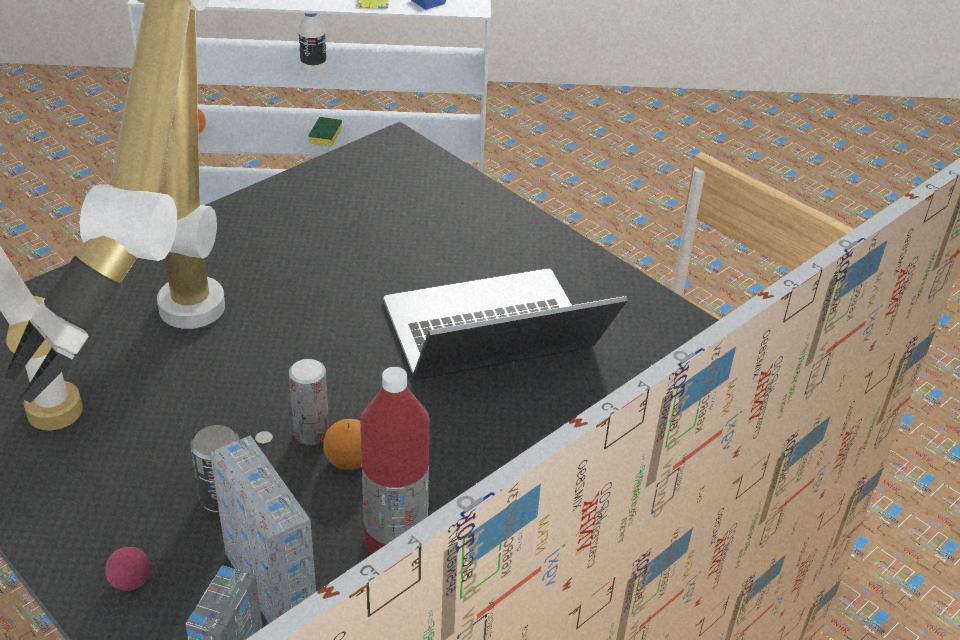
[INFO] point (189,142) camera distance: 182 cm
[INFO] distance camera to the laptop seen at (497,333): 179 cm
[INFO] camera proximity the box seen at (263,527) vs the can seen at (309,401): the box
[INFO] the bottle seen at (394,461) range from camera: 149 cm
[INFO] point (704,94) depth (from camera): 452 cm
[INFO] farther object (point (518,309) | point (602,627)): point (518,309)
